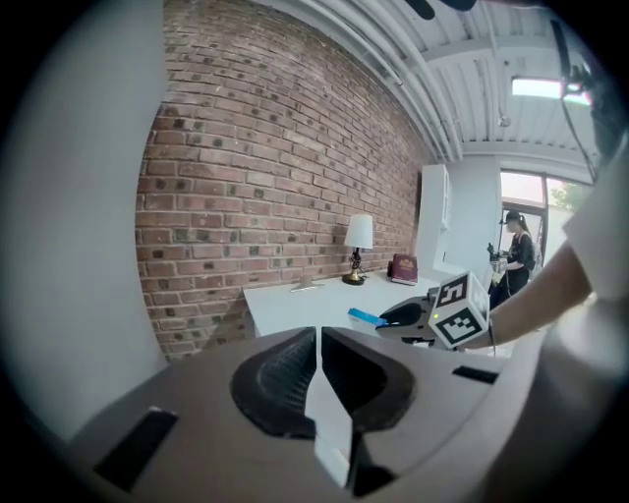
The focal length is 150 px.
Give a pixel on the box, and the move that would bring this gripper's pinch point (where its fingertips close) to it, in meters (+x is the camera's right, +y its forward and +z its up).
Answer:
(368, 317), offset (0.104, 0.179, -0.087)

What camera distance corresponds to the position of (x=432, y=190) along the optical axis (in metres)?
1.293

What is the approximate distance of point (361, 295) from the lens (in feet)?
2.189

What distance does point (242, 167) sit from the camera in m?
0.488

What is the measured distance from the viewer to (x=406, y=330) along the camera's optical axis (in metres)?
0.216

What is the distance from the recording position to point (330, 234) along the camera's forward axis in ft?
2.648

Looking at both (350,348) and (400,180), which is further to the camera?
(400,180)

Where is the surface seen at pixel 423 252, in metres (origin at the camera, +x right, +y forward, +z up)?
(1.185, 1.423, -0.013)

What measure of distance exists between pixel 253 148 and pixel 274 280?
0.571 metres

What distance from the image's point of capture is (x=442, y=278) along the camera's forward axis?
1.238 m

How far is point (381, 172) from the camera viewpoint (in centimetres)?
99.1

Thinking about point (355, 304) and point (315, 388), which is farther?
point (355, 304)

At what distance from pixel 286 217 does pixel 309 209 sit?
12.4 centimetres

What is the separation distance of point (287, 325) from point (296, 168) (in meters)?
0.633

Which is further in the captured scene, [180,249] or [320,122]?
[320,122]

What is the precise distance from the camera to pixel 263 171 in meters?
0.540

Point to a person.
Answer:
[516,258]

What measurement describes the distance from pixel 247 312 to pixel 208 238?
362 millimetres

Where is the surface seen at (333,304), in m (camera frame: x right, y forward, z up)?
(0.072, 0.566, -0.208)
